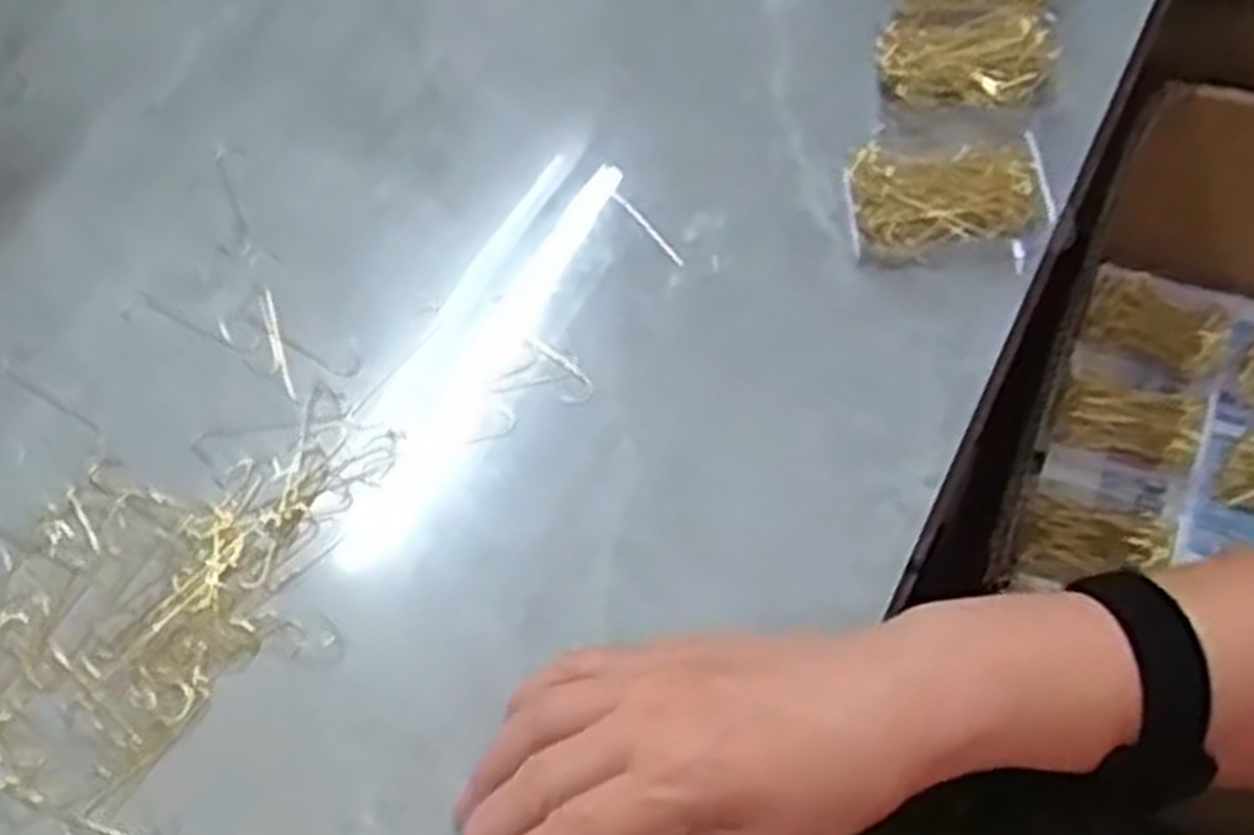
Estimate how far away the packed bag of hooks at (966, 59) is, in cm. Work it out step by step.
Edges: (877, 59), (1053, 59)
Real size ≈ 7.6 cm
Size in the image = 1053 - 877 = 176 px
Focal length ≈ 1190 px
Distance from the camera = focal length · real size / size in the image = 1190 · 7.6 / 176 = 51.4 cm
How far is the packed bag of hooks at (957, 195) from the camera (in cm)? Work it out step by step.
Edges: (848, 210), (1039, 171)
Real size ≈ 7.9 cm
Size in the image = √((1039 - 848)² + (210 - 171)²) = 195 px
Distance from the camera = focal length · real size / size in the image = 1190 · 7.9 / 195 = 48.2 cm
